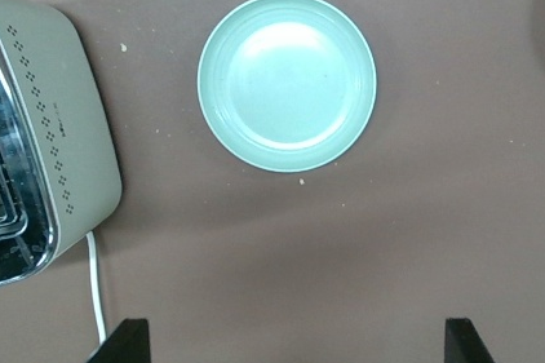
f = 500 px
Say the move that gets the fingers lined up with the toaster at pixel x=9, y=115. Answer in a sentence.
Along its own axes, the gripper should go toward the toaster at pixel x=9, y=115 by 24.5 cm to the left and 6.1 cm up.
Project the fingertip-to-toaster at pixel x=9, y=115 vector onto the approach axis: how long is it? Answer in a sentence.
For the fingertips to be even with the toaster at pixel x=9, y=115, the arm must advance 23.4 cm.
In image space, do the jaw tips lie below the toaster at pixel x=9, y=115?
Yes.
